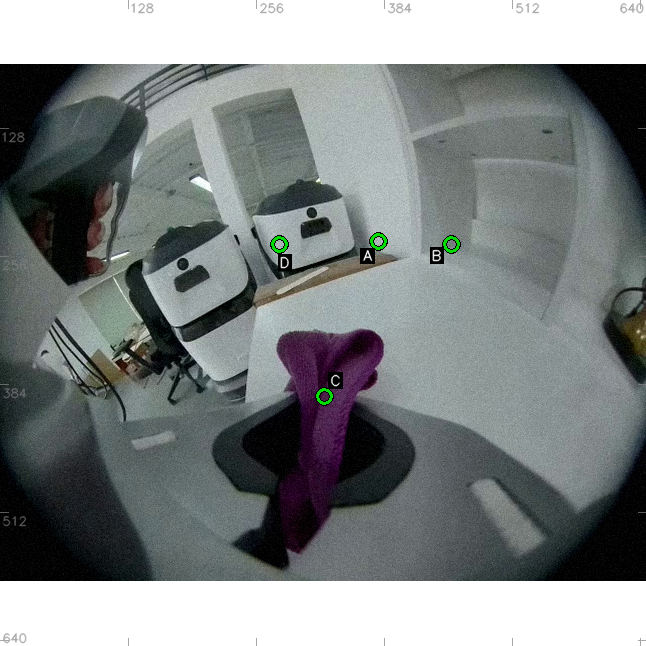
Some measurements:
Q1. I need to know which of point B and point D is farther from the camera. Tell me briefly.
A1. Point D.

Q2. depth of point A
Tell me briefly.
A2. 31.2 in.

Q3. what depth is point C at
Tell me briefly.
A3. Its depth is about 3.2 in.

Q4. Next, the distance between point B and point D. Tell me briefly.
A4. They're about 28.1 in apart.

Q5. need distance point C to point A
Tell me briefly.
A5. About 36.2 in, straight-line.

